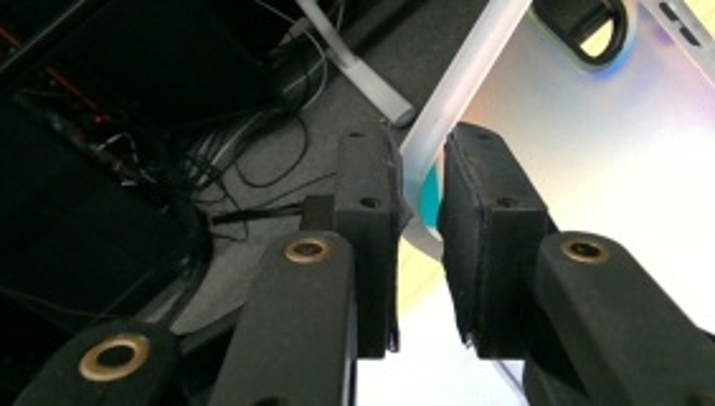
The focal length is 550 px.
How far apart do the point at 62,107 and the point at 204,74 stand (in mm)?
400

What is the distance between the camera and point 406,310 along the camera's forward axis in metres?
0.347

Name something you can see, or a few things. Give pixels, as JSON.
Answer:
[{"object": "phone case", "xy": [655, 133]}]

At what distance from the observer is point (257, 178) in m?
1.614

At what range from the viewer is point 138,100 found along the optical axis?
5.515ft

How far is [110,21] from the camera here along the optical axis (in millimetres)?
1450

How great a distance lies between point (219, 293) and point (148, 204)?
11.19 inches

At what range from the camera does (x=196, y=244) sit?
1443 millimetres

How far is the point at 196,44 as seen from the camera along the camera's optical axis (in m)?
1.478

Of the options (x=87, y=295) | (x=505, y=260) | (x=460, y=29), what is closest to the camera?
(x=505, y=260)

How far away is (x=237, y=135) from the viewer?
1.773m

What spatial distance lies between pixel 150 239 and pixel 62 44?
26.21 inches

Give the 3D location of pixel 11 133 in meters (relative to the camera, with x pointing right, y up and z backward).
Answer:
(-0.706, 0.144, -1.144)

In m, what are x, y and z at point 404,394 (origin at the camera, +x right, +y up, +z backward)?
(0.026, -0.104, -0.307)

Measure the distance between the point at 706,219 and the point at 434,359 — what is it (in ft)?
0.629

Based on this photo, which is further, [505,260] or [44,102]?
[44,102]

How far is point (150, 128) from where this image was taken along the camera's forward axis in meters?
1.754

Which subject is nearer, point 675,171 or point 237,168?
point 675,171
